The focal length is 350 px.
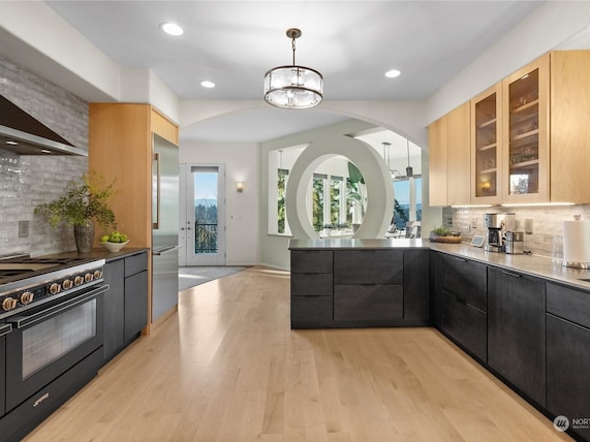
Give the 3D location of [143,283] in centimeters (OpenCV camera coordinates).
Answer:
(-154, 63, 361)

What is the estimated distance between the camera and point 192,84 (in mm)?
4224

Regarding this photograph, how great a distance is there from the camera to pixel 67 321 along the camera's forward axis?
2.33 metres

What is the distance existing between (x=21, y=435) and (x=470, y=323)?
10.3ft

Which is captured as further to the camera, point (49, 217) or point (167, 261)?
point (167, 261)

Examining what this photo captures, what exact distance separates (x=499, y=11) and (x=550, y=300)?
2138 millimetres

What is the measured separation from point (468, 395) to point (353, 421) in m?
0.88

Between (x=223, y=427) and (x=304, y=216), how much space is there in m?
5.51

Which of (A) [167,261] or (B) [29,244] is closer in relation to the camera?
(B) [29,244]

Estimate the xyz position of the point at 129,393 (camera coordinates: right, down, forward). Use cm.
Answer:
(-114, 119, 246)

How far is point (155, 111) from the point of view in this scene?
402cm

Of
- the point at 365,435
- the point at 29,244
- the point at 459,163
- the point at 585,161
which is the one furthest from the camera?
the point at 459,163

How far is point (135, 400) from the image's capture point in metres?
2.37

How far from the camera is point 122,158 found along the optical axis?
151 inches

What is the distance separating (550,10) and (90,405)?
4128 millimetres

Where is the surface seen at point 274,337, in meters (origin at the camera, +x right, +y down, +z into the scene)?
(-0.21, 1.17, 3.57)

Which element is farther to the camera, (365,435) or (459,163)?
(459,163)

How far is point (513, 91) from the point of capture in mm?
2960

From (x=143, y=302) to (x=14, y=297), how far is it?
1.77 m

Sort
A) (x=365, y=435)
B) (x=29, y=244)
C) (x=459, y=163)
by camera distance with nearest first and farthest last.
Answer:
(x=365, y=435) < (x=29, y=244) < (x=459, y=163)

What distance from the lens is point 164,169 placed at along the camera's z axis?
4.21 m

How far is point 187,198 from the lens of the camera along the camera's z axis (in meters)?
8.42

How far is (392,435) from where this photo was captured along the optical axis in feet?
6.43
